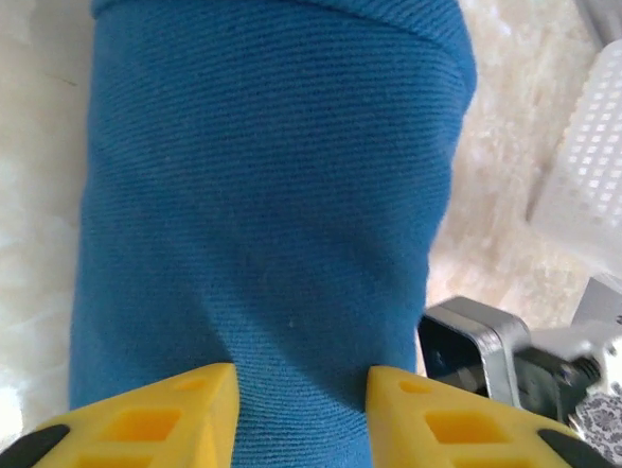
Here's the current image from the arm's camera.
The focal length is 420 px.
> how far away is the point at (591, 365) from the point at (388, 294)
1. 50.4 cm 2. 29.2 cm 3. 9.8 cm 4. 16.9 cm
3. 9.8 cm
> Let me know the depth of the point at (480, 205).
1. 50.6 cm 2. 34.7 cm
2. 34.7 cm
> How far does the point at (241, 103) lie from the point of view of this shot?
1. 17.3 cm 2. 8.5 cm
2. 8.5 cm
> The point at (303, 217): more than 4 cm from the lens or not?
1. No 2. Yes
2. Yes
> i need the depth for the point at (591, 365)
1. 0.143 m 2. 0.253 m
1. 0.143 m
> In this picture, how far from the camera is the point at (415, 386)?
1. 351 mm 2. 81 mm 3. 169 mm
2. 81 mm
